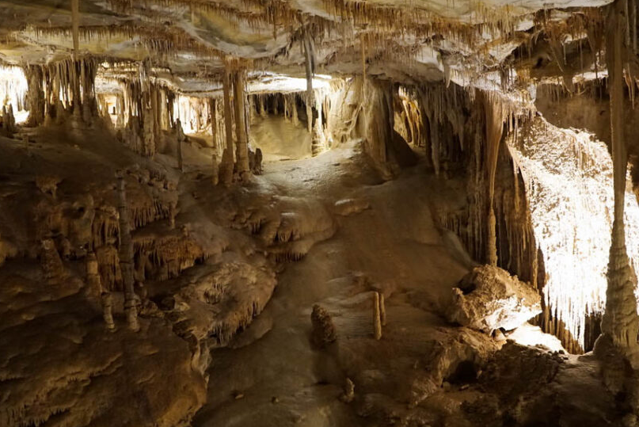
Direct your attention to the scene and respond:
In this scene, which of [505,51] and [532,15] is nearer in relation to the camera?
[532,15]

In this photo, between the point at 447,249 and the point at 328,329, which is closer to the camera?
the point at 328,329

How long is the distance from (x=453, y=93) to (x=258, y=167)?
6.03 m

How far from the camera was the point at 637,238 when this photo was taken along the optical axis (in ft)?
34.9

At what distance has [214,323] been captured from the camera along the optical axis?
34.7ft

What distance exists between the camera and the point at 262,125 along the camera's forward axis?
24.1 meters

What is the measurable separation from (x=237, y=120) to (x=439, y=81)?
5841 mm

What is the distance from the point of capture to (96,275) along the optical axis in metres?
9.08

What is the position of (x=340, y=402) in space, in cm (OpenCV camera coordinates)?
(37, 329, 969)

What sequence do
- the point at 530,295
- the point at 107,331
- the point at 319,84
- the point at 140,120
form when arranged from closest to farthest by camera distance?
the point at 107,331 < the point at 530,295 < the point at 140,120 < the point at 319,84

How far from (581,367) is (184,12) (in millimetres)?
9099

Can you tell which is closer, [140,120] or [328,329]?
[328,329]

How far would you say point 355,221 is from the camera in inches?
601

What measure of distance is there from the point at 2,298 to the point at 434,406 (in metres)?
7.09

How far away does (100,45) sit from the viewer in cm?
1217

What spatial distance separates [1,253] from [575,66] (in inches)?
426

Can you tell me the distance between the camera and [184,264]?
37.8 feet

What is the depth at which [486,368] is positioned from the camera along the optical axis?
10.2m

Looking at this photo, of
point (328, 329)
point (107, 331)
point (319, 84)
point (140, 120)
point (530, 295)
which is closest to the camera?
point (107, 331)

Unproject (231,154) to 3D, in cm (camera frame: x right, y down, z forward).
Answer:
(-243, -164, 1516)

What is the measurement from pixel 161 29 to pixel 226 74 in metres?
3.64

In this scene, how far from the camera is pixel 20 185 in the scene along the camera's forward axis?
1026 cm

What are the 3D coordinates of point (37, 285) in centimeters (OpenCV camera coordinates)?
(-449, 115, 856)
